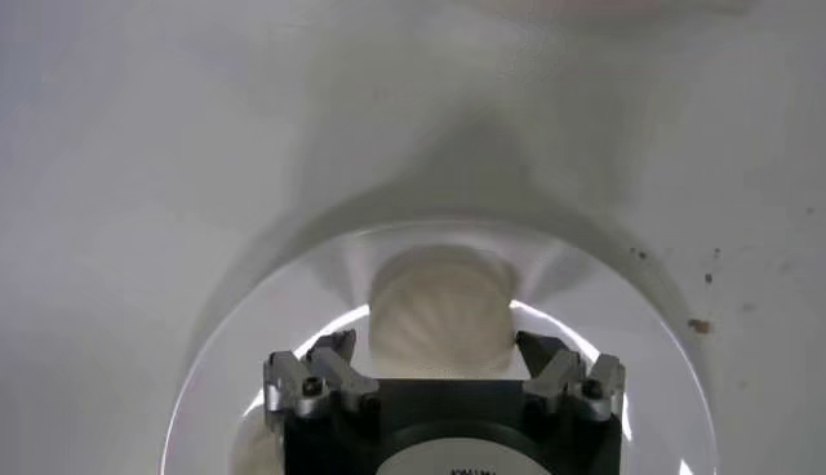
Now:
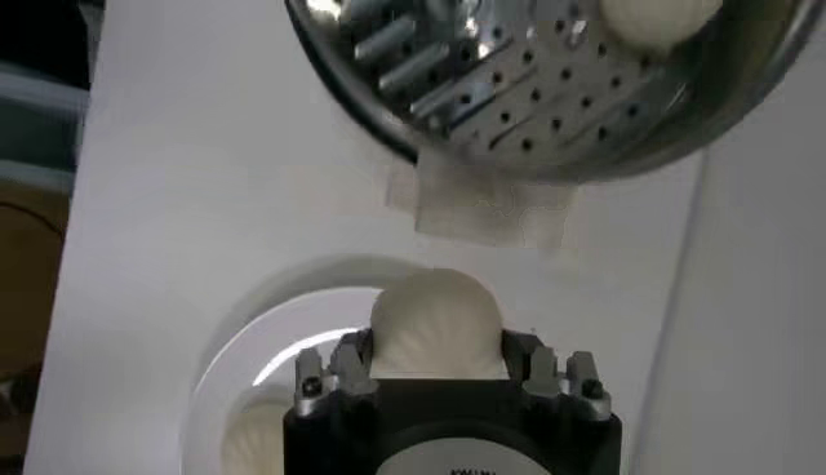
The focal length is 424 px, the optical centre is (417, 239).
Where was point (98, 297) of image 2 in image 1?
[19, 283]
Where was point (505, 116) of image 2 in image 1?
out of view
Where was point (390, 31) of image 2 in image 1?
out of view
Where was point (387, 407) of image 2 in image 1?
on the gripper
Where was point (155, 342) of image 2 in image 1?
[115, 345]
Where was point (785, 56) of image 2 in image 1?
out of view
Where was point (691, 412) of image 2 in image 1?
out of view
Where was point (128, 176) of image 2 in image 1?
[29, 83]
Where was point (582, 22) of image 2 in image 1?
out of view
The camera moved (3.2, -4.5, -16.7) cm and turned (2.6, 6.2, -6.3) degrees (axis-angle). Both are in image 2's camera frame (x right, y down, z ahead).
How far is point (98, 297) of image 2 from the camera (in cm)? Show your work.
In image 1: (19, 283)
Lens distortion: small
Without the rotation = (19, 283) rotated by (-2.6, -6.2, 6.3) degrees = (-83, 257)
Parallax in x = -83 - 98 = -181 px
Pixels from centre = -83 - 417 = -500 px
Depth = (focal length × move right - pixels from centre × move ahead) / parallax = (424 × 3.2 - (-500) × (-16.7)) / (-181) = (1356.8 - 8350) / (-181) = -6993.2 / (-181) = 38.6 cm
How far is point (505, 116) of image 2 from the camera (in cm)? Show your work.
In image 1: out of view, so can't triangulate
Depth by eye ≈ 26.9 cm
